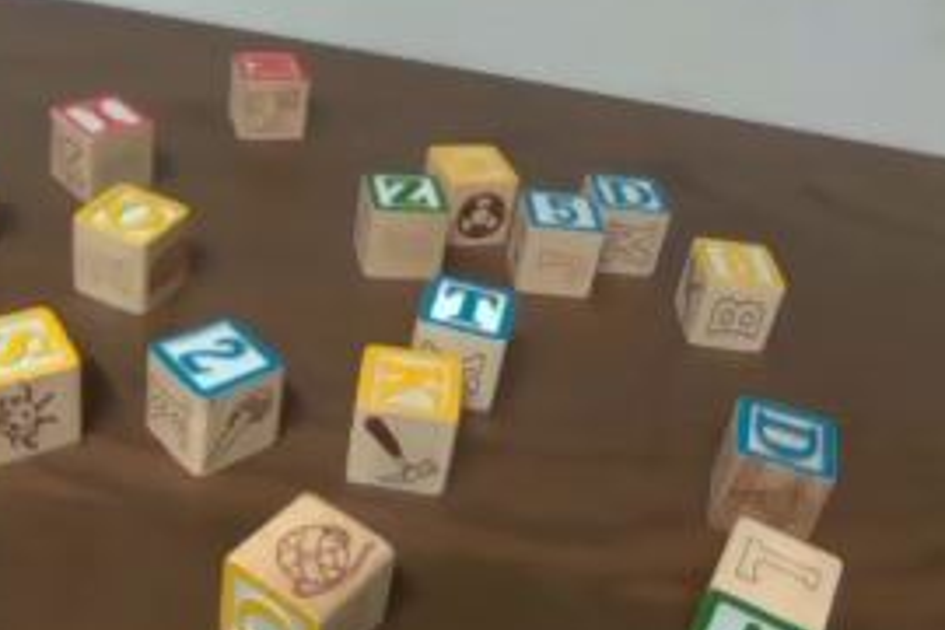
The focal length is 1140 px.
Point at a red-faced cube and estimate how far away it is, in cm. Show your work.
Location: (103, 127)
Opposite edges: (54, 147), (152, 147)
Size in pixels = 152 - 54 = 98 px
Real size ≈ 3.7 cm
Depth = focal length * real size / size in pixels = 1140 * 3.7 / 98 = 43.0 cm
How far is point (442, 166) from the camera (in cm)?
45.6
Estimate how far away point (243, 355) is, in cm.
33.4
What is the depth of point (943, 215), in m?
0.57
